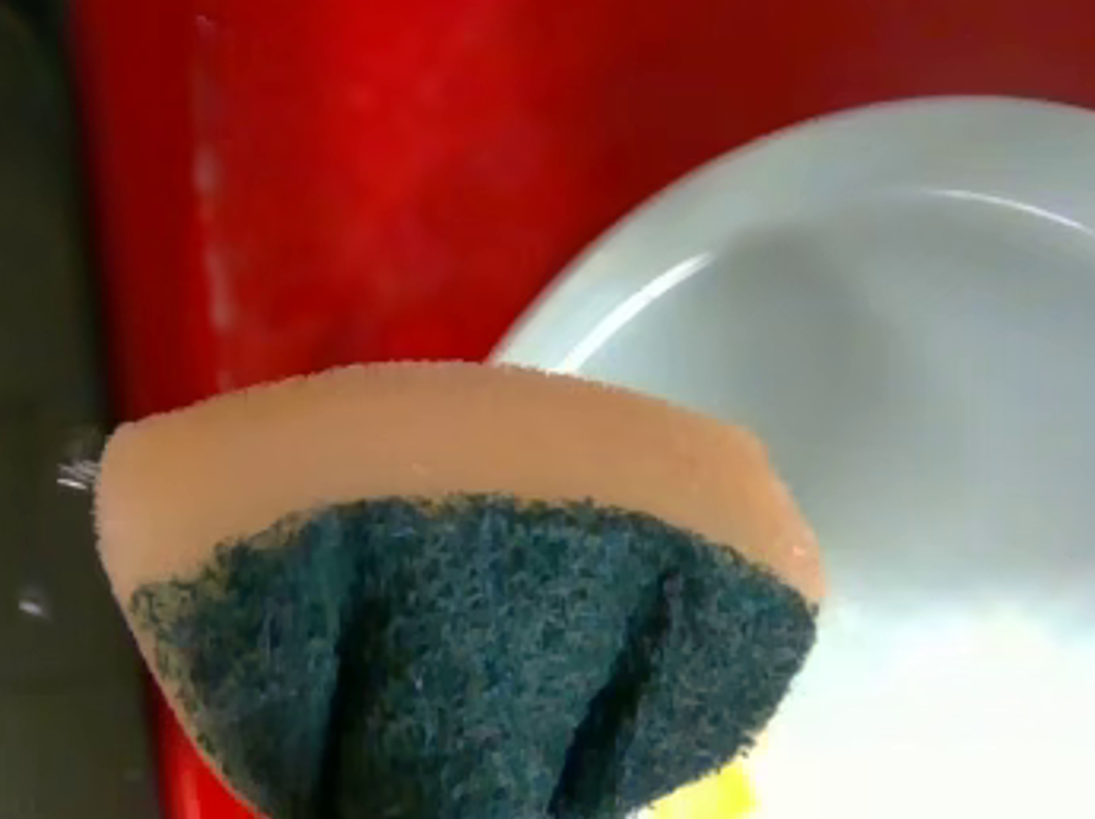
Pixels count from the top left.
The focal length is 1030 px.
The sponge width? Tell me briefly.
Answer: The sponge: about 5 centimetres.
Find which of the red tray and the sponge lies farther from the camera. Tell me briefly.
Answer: That would be the red tray.
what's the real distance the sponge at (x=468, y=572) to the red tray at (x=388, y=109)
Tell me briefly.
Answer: They're about 12 centimetres apart.
